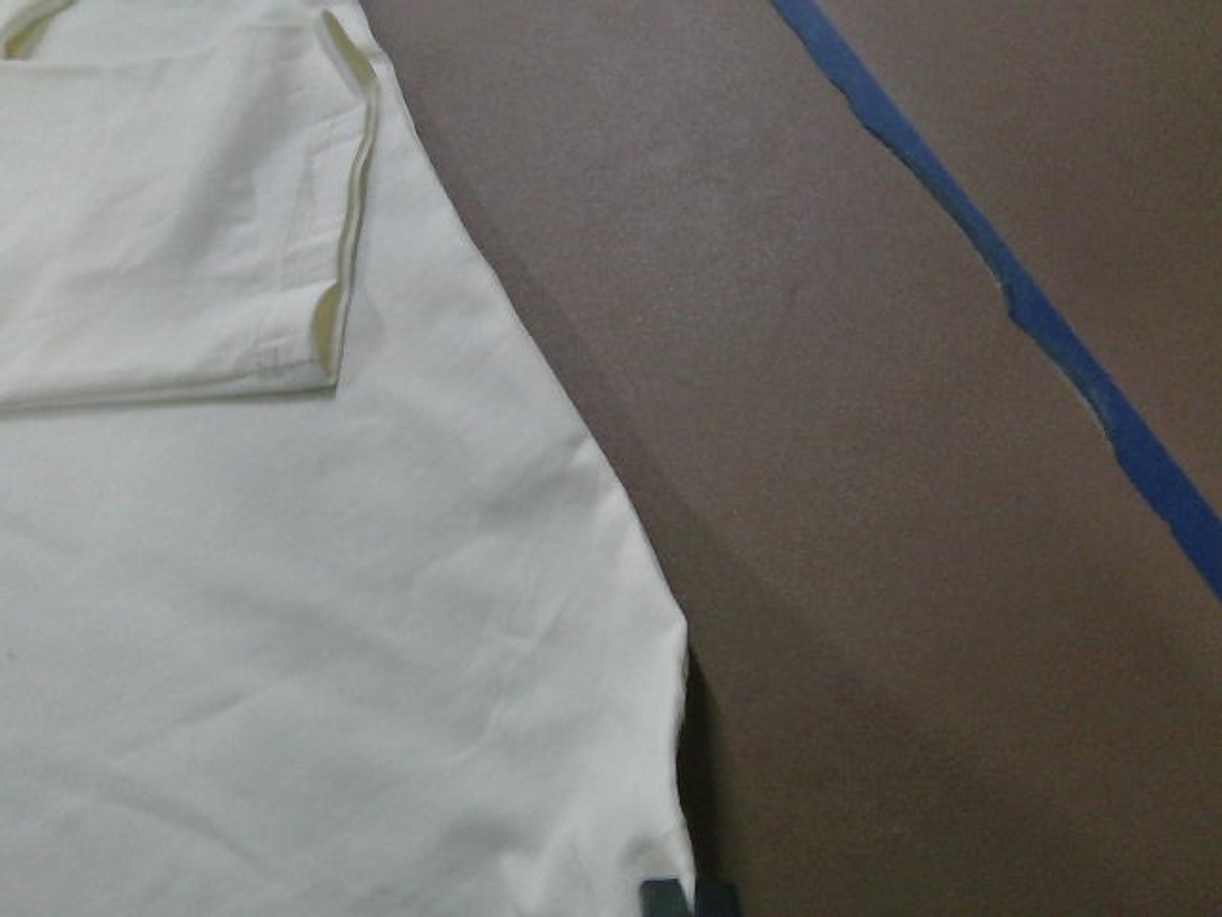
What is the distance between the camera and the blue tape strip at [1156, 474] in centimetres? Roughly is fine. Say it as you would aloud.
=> nineteen centimetres
